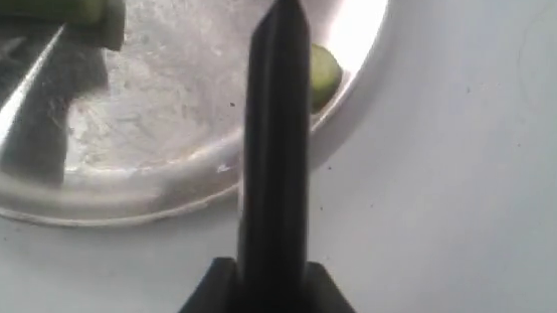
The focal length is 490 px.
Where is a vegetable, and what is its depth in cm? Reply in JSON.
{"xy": [326, 70], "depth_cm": 22.9}
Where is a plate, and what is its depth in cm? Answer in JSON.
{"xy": [73, 133], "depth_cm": 23.4}
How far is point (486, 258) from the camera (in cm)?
22.7
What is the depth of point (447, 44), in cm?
24.9
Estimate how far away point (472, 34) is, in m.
0.25
